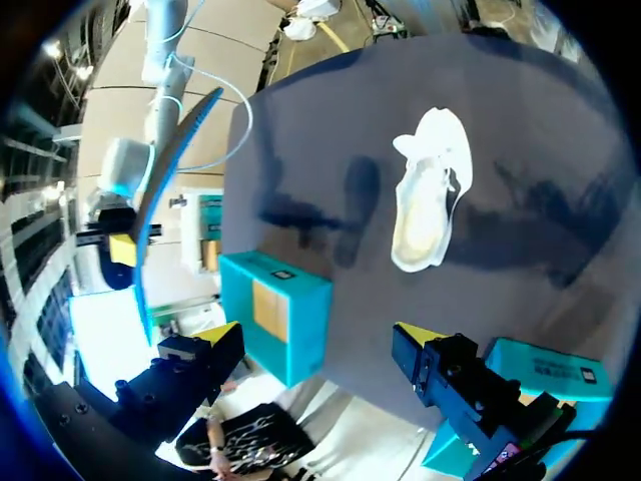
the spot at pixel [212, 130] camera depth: 171 cm
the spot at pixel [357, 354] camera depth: 49 cm
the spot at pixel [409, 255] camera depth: 29 cm
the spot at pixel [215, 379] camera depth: 7 cm
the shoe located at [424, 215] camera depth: 30 cm
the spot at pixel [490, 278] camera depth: 28 cm
